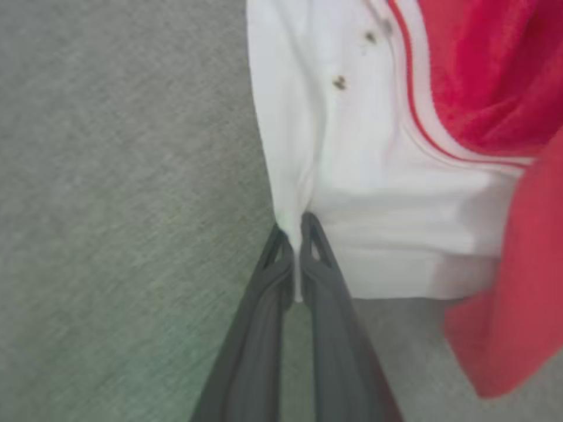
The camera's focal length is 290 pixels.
<question>How much distance lies between the spot at pixel column 391, row 47 and the white sleeve at column 383, row 176, point to point? I need it in centimeters. Answer in a sentence.</question>
<answer>The spot at pixel column 391, row 47 and the white sleeve at column 383, row 176 are 4.7cm apart.</answer>
<question>What is the depth value of the white sleeve at column 383, row 176? I need it in centimeters. Answer in a sentence.</question>
<answer>In this image, the depth of the white sleeve at column 383, row 176 is roughly 9.1cm.</answer>
<question>Give me the range from the camera to the spot at pixel column 91, row 281. I need it in centimeters. Answer in a sentence.</question>
<answer>The camera depth at the spot at pixel column 91, row 281 is 10.4cm.</answer>
<question>Let me know the depth of the spot at pixel column 157, row 202. I need it in centimeters. Answer in a sentence.</question>
<answer>Measured from the camera, the spot at pixel column 157, row 202 is 10.4cm away.</answer>
<question>The spot at pixel column 329, row 106 — depth? I need it in centimeters. Answer in a sentence.</question>
<answer>In this image, the depth of the spot at pixel column 329, row 106 is roughly 9.0cm.</answer>
<question>Quick one: depth of the spot at pixel column 146, row 81? I need it in centimeters. Answer in a sentence.</question>
<answer>In camera coordinates, the spot at pixel column 146, row 81 has a depth of 10.7cm.</answer>
